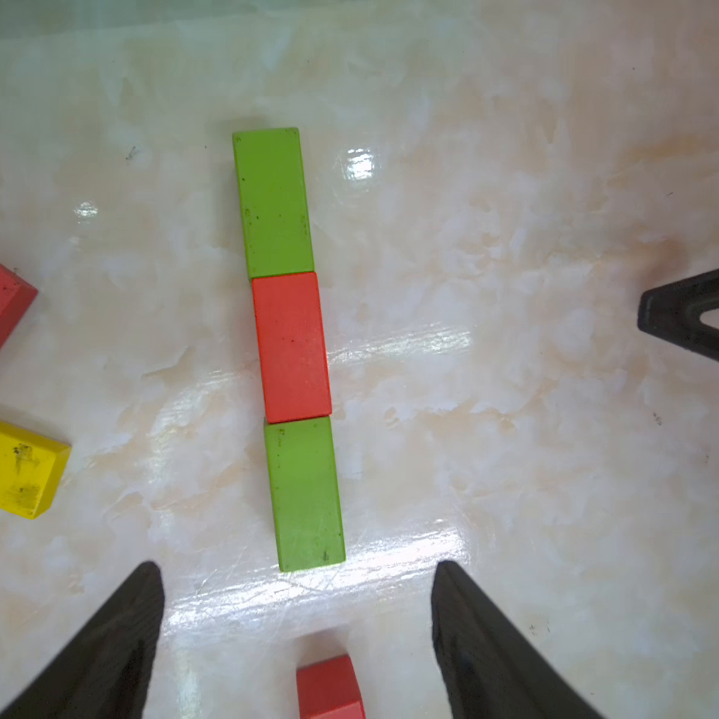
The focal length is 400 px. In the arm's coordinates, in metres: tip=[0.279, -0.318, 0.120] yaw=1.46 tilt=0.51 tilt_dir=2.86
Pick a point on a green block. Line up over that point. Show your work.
Green block: at (305, 494)
Going straight down, the gripper lands at: (283, 482)
Offset right in the image ≈ 0.011 m
Offset up in the image ≈ -0.006 m
Image right, in the arm's axes = (cos(yaw), sin(yaw)) = (cos(1.46), sin(1.46)) = (0.111, 0.994)
Image up, in the arm's axes = (-sin(yaw), cos(yaw)) = (-0.994, 0.111)
Move = offset right × image right + offset up × image up = 0.011 × (0.111, 0.994) + (-0.006) × (-0.994, 0.111) = (0.007, 0.010) m
Target = tip + move = (0.279, -0.318) + (0.007, 0.010) = (0.286, -0.308) m
Length of the move = √(0.007² + 0.010²) = 0.012 m
Lined up before moving (within 0.02 m)? 0.012 < 0.02, so yes
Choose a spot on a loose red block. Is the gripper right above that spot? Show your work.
Loose red block: at (330, 688)
Going straight down, the gripper lands at: (283, 482)
Offset right in the image ≈ 0.022 m
Offset up in the image ≈ -0.091 m
Image right, in the arm's axes = (cos(yaw), sin(yaw)) = (cos(1.46), sin(1.46)) = (0.111, 0.994)
Image up, in the arm's axes = (-sin(yaw), cos(yaw)) = (-0.994, 0.111)
Move = offset right × image right + offset up × image up = 0.022 × (0.111, 0.994) + (-0.091) × (-0.994, 0.111) = (0.093, 0.012) m
Target = tip + move = (0.279, -0.318) + (0.093, 0.012) = (0.372, -0.306) m
Length of the move = √(0.093² + 0.012²) = 0.094 m
Lined up (within 0.02 m)? 0.094 ≥ 0.02, so no
